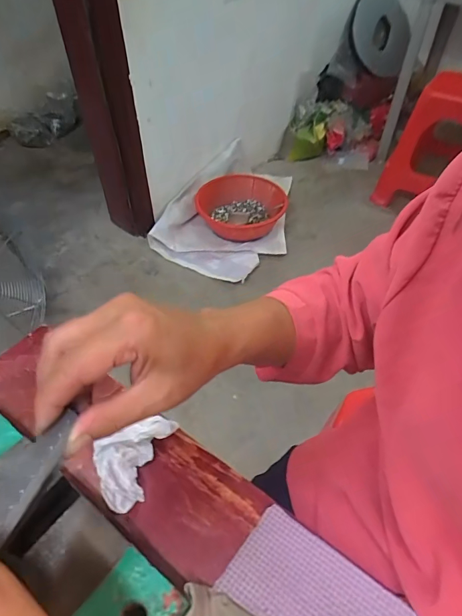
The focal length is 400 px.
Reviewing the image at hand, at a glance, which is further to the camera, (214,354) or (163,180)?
(163,180)

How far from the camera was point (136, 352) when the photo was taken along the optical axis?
8.69 inches

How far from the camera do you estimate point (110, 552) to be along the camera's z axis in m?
0.234

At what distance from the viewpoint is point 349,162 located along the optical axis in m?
2.070

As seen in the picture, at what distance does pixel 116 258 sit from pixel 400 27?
194.3cm

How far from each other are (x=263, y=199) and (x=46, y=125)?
1.232m

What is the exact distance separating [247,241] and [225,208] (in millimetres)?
203

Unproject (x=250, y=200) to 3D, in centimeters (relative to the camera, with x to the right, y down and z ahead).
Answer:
(8.3, -47.1, 176.3)

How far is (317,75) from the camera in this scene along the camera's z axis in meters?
2.033

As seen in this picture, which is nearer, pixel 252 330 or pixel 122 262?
pixel 252 330

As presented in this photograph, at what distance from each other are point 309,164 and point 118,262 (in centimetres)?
109.0

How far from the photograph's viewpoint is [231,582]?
0.908 feet

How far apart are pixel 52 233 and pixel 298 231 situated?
1.011 m

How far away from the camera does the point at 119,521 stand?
30.2 cm

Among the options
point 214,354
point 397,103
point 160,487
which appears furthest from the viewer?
point 397,103

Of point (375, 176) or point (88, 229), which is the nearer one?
point (88, 229)

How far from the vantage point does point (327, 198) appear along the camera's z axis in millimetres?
1877

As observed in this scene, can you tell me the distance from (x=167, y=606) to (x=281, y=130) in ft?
7.052

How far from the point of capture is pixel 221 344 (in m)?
0.268

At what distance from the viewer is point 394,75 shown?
2155 millimetres

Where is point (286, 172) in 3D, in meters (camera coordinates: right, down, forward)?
(0.269, -0.654, 1.944)

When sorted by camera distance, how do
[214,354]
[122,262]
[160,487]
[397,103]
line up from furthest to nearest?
[397,103] > [122,262] > [160,487] > [214,354]

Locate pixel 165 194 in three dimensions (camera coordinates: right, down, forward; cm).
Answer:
(-26.5, -46.1, 163.2)
